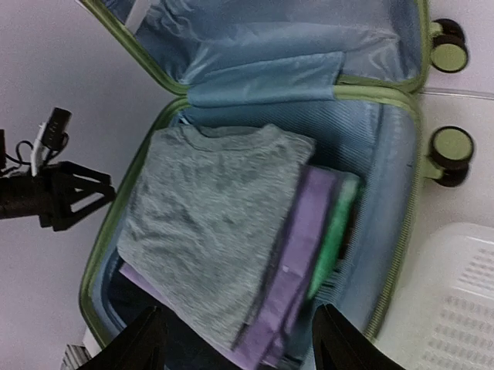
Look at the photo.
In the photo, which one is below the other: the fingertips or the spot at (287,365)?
The spot at (287,365)
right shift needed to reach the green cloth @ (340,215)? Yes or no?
Yes
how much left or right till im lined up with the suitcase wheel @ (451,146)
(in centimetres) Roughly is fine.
23 centimetres to the right
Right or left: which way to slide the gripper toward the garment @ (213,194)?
Left
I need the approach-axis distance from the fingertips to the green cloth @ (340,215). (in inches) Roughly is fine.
6 inches
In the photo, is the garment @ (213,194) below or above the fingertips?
Above
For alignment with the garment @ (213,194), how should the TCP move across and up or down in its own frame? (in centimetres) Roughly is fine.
3 centimetres to the left / 4 centimetres down
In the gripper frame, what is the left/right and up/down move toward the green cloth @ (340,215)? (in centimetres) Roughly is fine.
11 centimetres to the right / 6 centimetres down
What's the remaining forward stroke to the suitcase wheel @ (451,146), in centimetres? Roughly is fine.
16 centimetres
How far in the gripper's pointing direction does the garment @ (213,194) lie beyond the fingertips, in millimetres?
171 millimetres
